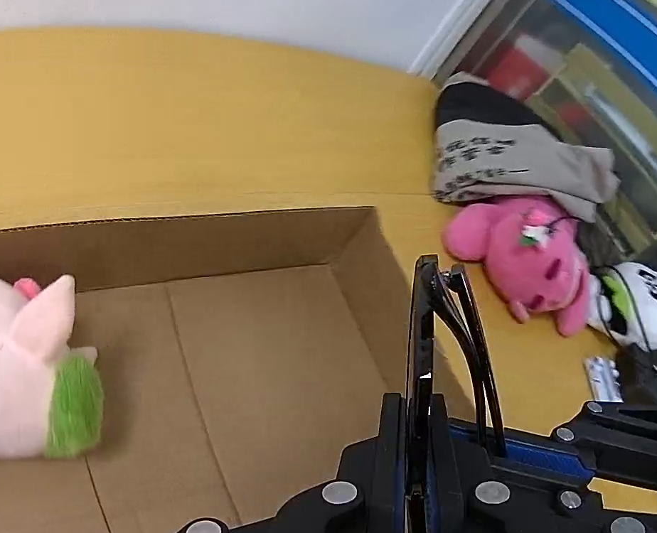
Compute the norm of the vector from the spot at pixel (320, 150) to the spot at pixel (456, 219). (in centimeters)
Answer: about 20.5 centimeters
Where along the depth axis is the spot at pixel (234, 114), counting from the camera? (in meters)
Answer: about 0.549 meters
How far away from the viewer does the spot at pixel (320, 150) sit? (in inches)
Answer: about 22.6 inches
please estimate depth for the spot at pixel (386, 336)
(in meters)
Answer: about 0.367 meters
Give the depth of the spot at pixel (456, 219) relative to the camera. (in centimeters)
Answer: about 55.9 centimeters
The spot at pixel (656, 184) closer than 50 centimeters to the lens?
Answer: nope
